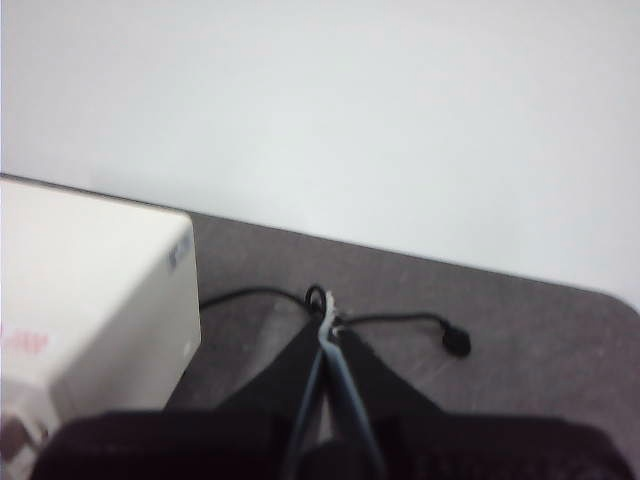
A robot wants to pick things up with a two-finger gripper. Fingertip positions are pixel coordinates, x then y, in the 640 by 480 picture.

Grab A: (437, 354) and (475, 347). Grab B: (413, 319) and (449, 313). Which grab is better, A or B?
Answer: A

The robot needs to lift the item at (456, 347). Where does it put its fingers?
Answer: [[430, 347], [472, 341]]

